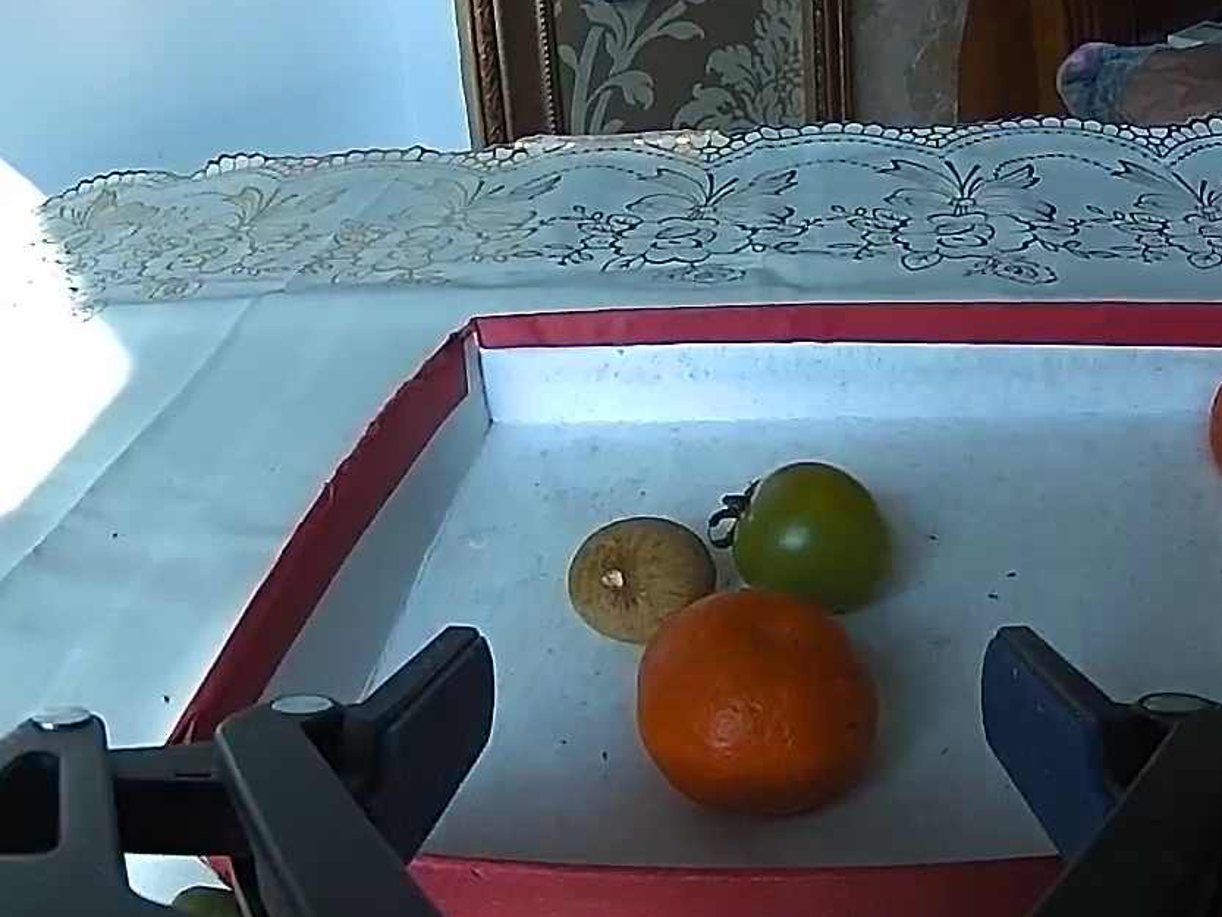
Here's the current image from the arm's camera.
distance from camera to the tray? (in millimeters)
Approx. 303 millimeters.
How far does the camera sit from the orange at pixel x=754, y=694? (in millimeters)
Approx. 182 millimeters.
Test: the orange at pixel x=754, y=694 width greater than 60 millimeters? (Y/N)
N.
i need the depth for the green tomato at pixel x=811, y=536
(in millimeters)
Approx. 235 millimeters.
